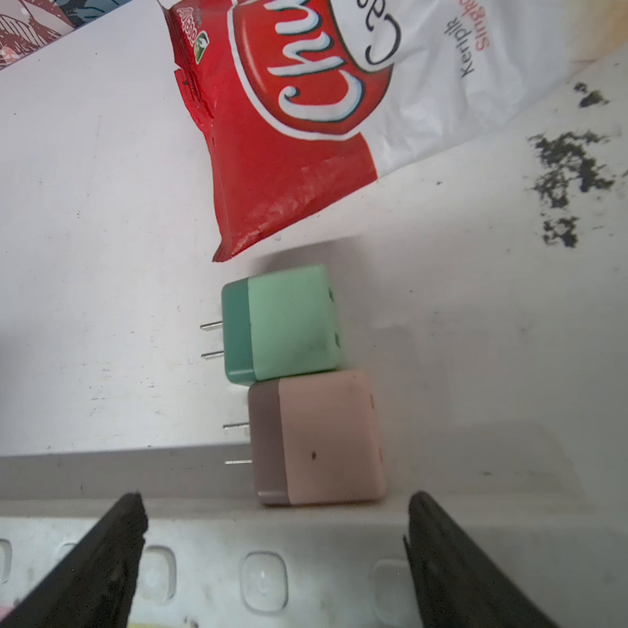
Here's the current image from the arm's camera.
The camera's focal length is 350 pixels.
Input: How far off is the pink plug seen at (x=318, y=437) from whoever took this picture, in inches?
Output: The camera is 4.9 in from the pink plug seen at (x=318, y=437).
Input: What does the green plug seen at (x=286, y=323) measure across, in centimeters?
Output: Somewhere near 4.7 cm.
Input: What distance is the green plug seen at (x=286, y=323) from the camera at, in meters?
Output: Maybe 0.138 m.
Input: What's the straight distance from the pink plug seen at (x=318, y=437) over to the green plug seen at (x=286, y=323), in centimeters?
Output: It's about 4.1 cm.
